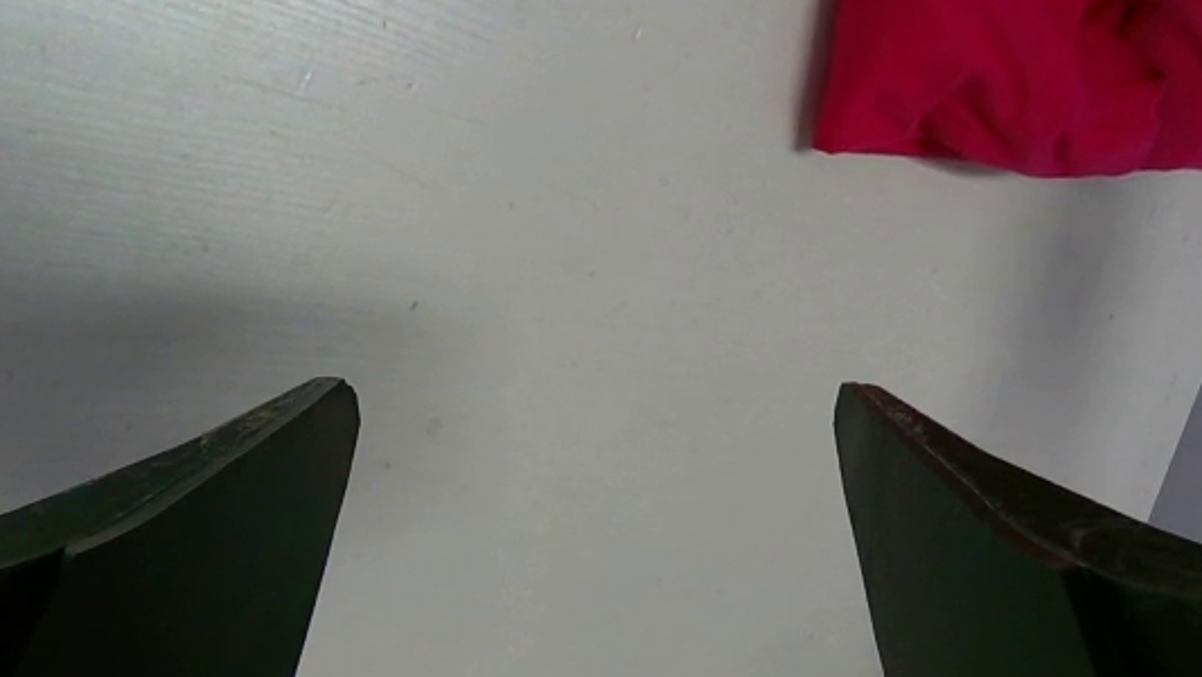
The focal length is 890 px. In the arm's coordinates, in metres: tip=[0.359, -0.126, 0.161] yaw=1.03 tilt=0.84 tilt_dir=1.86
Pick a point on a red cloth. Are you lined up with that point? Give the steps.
Red cloth: at (997, 48)
Going straight down, the gripper lands at: (311, 242)
Gap right in the image ≈ 0.263 m
Gap up in the image ≈ 0.053 m
Image right, in the arm's axes = (cos(yaw), sin(yaw)) = (cos(1.03), sin(1.03)) = (0.515, 0.857)
Image up, in the arm's axes = (-sin(yaw), cos(yaw)) = (-0.857, 0.515)
Move = gap right * image right + gap up * image up = 0.263 * (0.515, 0.857) + 0.053 * (-0.857, 0.515) = (0.090, 0.253) m
Goal = tip + move = (0.359, -0.126) + (0.090, 0.253) = (0.449, 0.127) m
Length of the move = sqrt(0.090^2 + 0.253^2) = 0.269 m
Lined up (within 0.02 m)? 0.269 >= 0.02, so no
